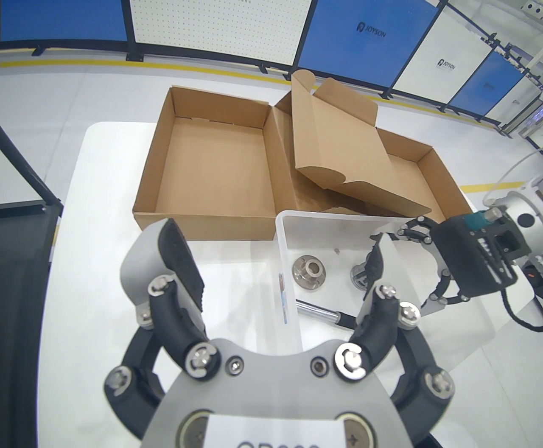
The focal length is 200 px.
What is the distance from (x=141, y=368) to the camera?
0.232 feet

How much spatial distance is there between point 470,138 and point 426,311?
3.78 meters

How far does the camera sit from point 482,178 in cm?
207.0

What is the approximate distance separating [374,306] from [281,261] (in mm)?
162

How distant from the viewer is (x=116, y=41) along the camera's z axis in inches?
57.03

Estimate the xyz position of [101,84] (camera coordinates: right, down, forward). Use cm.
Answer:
(-120.0, -101.3, 134.9)

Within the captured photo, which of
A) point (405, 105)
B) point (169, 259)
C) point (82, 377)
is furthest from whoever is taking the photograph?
point (405, 105)

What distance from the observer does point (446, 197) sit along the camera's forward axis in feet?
1.69

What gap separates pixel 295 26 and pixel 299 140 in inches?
80.34

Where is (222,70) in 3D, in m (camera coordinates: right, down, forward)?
(-0.412, -1.388, 1.753)

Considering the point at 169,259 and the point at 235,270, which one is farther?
the point at 235,270

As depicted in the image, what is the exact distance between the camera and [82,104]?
1.23 meters

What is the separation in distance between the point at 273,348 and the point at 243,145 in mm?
401

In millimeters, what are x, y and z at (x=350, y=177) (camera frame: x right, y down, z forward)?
(146, -86, 364)

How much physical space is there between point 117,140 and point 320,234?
1.403 feet

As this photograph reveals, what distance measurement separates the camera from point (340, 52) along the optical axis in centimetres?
189.3

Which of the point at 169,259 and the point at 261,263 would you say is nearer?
the point at 169,259

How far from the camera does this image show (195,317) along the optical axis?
86mm

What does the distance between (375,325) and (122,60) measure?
2.37m

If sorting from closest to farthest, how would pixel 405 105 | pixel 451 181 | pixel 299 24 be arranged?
pixel 451 181, pixel 299 24, pixel 405 105

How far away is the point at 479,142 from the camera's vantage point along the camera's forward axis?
2626mm

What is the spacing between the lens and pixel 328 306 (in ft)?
1.05

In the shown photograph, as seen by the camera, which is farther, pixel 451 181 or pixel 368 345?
pixel 451 181
